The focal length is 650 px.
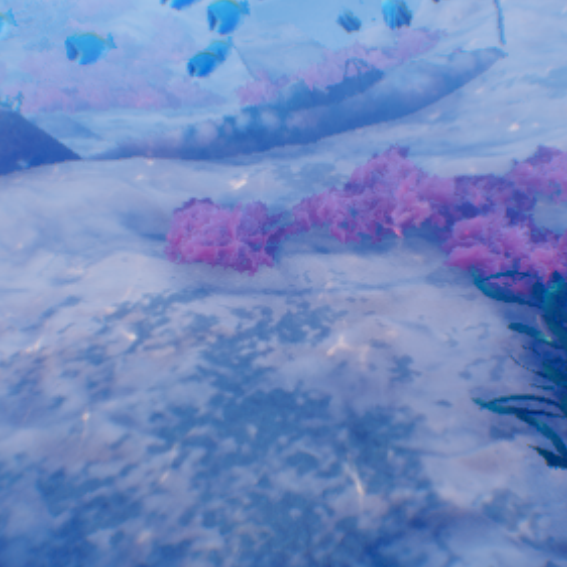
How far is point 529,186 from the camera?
884cm

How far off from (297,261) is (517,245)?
8.67ft

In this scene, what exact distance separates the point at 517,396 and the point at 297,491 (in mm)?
2130

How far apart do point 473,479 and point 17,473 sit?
411 centimetres

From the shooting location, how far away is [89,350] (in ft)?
23.3

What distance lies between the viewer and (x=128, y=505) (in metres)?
5.64

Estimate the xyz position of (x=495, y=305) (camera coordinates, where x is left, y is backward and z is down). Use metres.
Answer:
(-2.39, -7.19, 0.25)

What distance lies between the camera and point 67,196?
932 cm

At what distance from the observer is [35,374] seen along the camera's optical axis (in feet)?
22.8

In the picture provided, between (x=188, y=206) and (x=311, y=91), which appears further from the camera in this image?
(x=311, y=91)

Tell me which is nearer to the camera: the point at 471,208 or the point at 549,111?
the point at 471,208

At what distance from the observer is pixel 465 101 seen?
39.4 ft

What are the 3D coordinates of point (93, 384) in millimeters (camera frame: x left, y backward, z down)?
(1949, -6727, 1041)

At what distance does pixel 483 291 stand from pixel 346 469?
8.80ft

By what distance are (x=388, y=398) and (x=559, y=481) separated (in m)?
1.70

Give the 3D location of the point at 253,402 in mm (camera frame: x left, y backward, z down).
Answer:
(293, -6438, 1184)

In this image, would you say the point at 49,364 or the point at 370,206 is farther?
the point at 370,206

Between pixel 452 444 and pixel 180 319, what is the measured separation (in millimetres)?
3294

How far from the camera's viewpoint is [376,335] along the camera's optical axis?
710 cm

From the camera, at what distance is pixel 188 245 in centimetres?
789

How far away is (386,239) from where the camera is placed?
8.53 metres

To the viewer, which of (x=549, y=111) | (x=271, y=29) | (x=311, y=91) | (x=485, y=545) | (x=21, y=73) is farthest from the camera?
(x=21, y=73)

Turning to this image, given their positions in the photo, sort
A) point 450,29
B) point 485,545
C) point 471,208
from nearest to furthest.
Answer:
point 485,545, point 471,208, point 450,29
